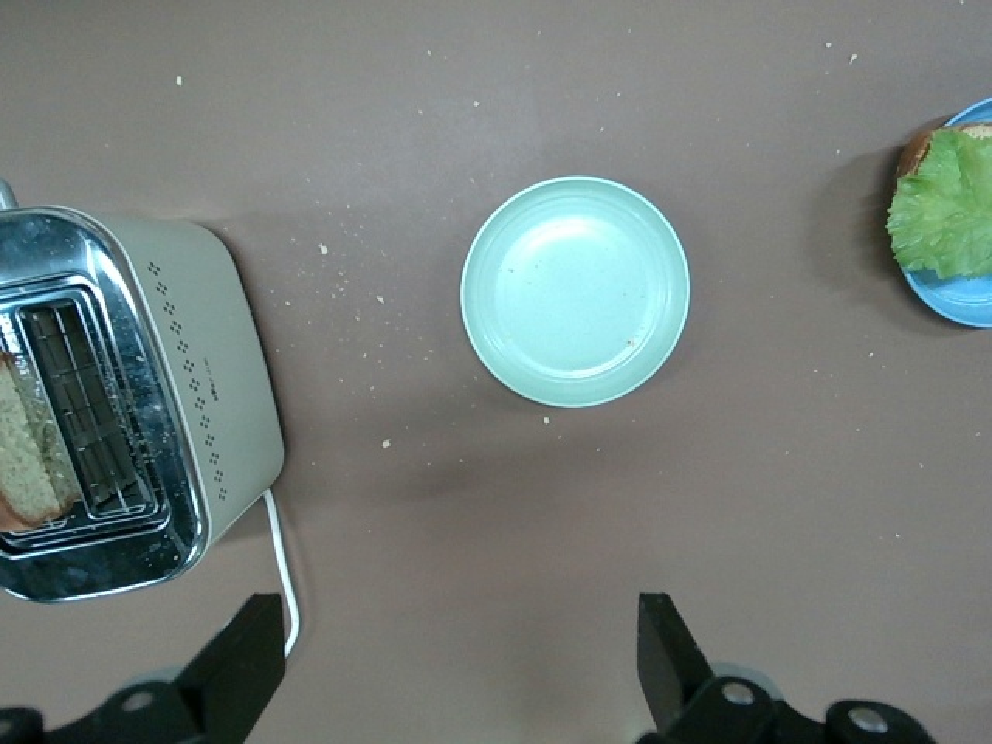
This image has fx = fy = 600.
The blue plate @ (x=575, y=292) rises 1.8 centimetres from the work surface.
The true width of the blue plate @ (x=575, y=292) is 19.9 centimetres.
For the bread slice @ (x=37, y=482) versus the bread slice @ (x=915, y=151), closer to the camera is the bread slice @ (x=37, y=482).
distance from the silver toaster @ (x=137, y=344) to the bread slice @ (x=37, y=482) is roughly 10.3 centimetres
